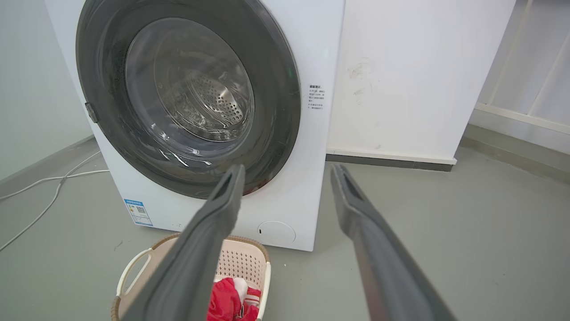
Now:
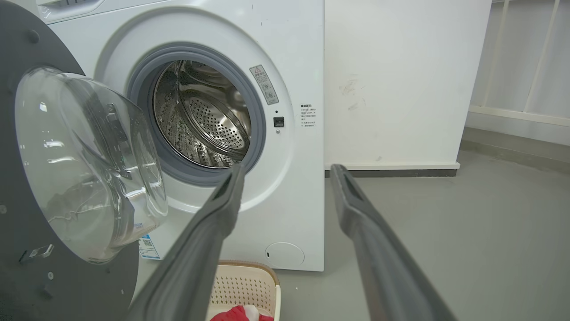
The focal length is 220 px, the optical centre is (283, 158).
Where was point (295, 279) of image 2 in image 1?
[284, 257]
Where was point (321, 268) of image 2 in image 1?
[311, 248]
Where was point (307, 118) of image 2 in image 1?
[315, 100]
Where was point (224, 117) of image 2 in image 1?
[225, 90]
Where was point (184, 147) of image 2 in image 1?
[182, 117]
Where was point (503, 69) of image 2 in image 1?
[514, 69]
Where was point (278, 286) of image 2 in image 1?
[268, 263]
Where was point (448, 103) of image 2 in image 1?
[455, 97]
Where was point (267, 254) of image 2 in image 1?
[259, 231]
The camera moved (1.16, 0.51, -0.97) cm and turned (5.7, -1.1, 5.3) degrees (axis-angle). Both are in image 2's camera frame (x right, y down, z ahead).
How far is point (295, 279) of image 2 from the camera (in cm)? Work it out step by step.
In image 1: (284, 257)
Lens distortion: small
With the camera's turn undone = (284, 257) rotated by (-5.7, 1.1, -5.3) degrees = (299, 284)
Parallax in y = 284 − 279 = 5 px, too small to triangulate
Estimated depth ≈ 66.3 cm
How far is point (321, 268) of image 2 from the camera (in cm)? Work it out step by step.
In image 1: (311, 248)
Lens distortion: small
With the camera's turn undone = (311, 248) rotated by (-5.7, 1.1, -5.3) degrees = (326, 272)
Parallax in x = 326 − 321 = 5 px, too small to triangulate
Estimated depth ≈ 64.2 cm
